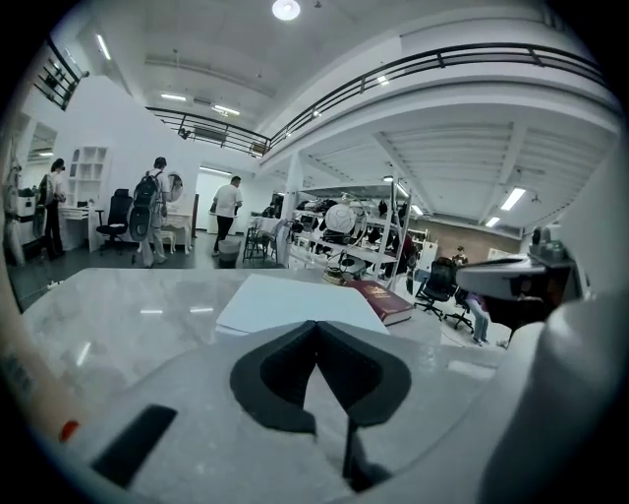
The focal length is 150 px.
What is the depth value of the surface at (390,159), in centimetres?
Approx. 227.3cm
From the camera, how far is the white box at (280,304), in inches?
Approx. 11.7in
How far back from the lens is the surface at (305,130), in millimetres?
Approx. 2333mm
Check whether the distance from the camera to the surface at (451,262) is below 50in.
No
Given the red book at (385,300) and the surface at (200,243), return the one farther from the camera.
The surface at (200,243)
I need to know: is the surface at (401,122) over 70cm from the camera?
Yes
